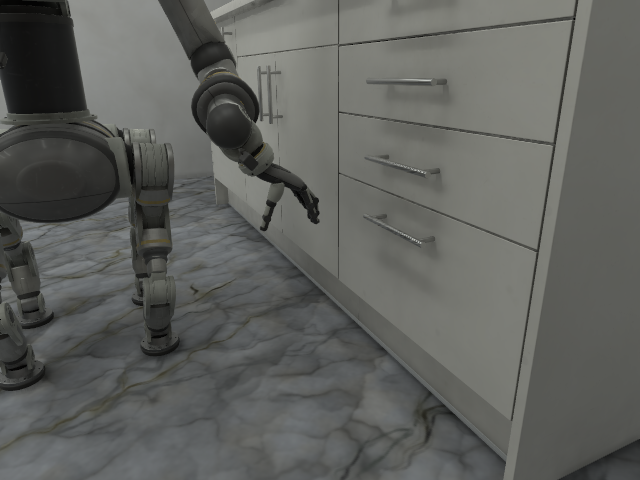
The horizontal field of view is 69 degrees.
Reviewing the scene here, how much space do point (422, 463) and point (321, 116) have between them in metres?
0.821

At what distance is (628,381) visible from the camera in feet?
2.680

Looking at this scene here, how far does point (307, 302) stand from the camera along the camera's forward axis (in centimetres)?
145.9

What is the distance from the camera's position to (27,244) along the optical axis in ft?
4.400

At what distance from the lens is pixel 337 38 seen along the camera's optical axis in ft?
3.466

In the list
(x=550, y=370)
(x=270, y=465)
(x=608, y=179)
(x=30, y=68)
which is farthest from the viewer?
(x=30, y=68)

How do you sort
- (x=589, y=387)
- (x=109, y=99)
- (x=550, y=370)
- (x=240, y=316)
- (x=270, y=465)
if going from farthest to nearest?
(x=109, y=99) > (x=240, y=316) > (x=270, y=465) > (x=589, y=387) > (x=550, y=370)

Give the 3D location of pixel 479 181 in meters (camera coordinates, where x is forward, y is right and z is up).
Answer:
(0.721, 0.246, 0.090)

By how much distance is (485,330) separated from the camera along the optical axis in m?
0.760

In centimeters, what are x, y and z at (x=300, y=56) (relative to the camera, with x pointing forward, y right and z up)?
(125.5, -5.2, 49.3)

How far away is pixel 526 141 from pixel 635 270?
289 millimetres

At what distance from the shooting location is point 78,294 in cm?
153.2

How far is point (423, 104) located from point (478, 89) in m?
0.134

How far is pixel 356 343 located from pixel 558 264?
685 millimetres

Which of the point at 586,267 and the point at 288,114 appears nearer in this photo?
the point at 586,267

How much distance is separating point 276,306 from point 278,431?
0.534 metres

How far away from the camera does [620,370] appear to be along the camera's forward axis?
2.603ft

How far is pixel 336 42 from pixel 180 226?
138.7 centimetres

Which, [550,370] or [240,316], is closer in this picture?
[550,370]

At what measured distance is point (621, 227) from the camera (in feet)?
2.201

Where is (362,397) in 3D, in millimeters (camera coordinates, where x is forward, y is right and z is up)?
(1030, 94, -347)

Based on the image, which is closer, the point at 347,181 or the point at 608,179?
the point at 608,179

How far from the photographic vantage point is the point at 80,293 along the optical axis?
153.9cm
